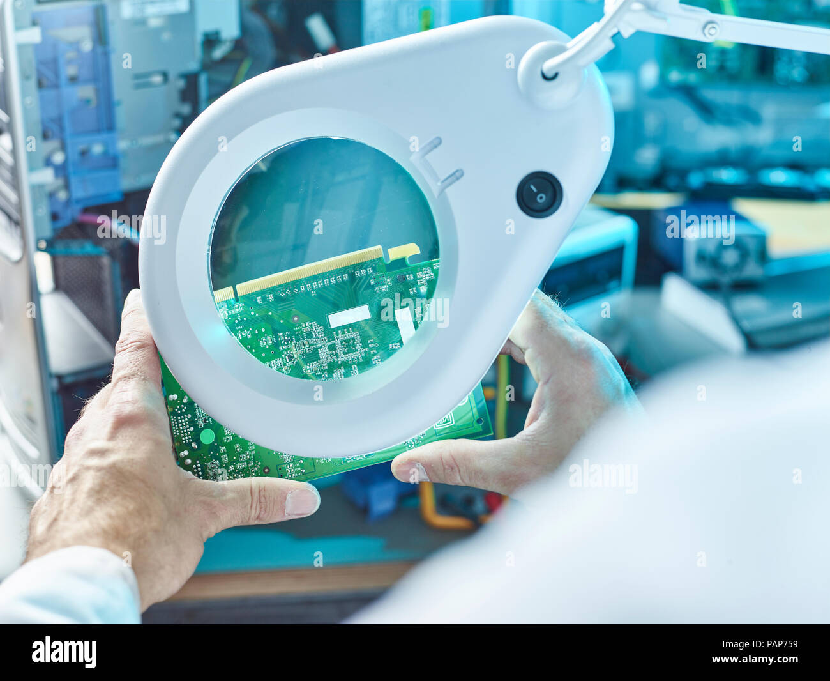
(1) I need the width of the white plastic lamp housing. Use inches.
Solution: 6.6 inches.
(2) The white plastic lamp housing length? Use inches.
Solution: 9.3 inches.
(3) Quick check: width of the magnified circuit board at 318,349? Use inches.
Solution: 4.3 inches.
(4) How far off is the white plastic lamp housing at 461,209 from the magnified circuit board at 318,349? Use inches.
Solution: 4.2 inches.
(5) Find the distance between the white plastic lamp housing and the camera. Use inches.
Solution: 17.5 inches.
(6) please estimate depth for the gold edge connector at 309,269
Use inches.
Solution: 19.6 inches.
